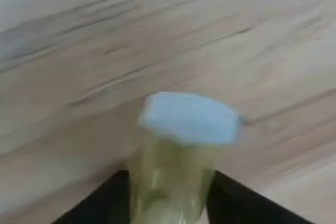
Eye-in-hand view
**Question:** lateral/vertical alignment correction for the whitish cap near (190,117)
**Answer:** 0.004 m to the right and 0.028 m up

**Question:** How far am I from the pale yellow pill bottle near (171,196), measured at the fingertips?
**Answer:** about 0.013 m

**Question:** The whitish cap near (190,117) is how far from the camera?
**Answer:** about 0.093 m

